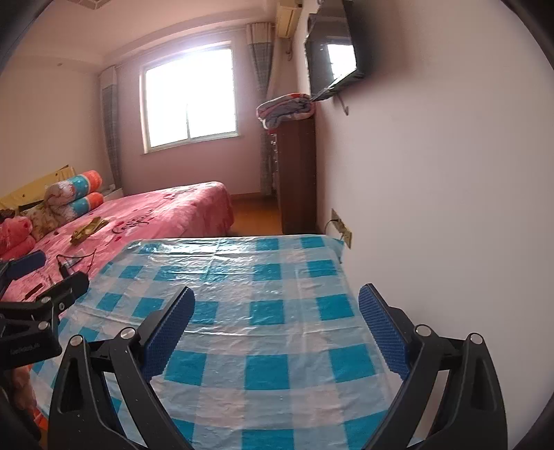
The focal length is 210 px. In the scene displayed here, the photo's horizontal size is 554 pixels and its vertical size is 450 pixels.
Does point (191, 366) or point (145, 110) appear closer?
point (191, 366)

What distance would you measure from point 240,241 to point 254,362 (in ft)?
1.13

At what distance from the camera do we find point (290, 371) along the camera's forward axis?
0.752 ft

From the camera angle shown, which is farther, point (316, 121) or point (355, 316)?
point (316, 121)

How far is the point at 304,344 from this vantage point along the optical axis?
26.8cm

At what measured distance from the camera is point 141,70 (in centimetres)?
192.7

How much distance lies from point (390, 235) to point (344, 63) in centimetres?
70.2

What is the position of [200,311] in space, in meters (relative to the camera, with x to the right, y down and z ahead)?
(-0.135, 0.140, 0.329)

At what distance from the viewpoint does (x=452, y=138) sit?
11.59 inches

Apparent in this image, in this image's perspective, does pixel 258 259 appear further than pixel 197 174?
No

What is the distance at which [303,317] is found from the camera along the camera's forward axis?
12.40 inches

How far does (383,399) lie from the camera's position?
0.561 feet

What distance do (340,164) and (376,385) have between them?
1042 millimetres

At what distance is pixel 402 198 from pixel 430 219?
0.449ft

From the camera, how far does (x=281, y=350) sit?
0.26m

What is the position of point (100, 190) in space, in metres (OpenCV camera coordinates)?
(-2.415, -0.522, 2.106)

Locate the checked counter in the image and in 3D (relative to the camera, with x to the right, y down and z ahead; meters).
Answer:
(270, 318), at (-0.014, 0.141, 0.315)

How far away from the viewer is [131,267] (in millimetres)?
437
